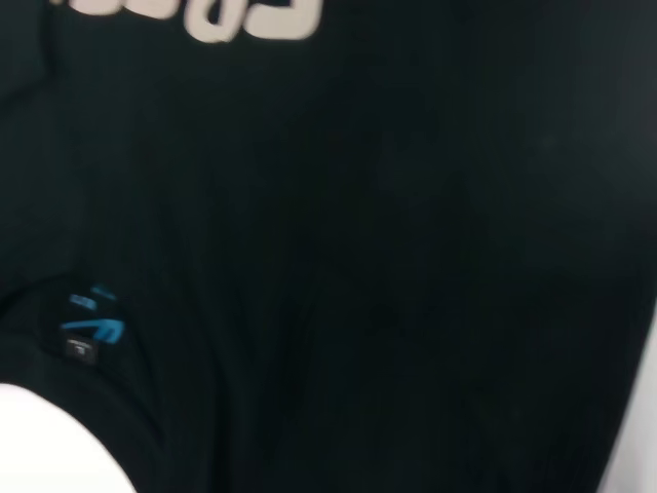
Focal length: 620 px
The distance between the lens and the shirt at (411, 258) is 0.220 m.
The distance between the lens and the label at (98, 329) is 0.286 m.
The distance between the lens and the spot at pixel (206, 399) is 0.253 m.
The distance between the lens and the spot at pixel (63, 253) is 0.304 m.
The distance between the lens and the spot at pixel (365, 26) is 0.242 m.
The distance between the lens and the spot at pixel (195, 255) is 0.265 m.
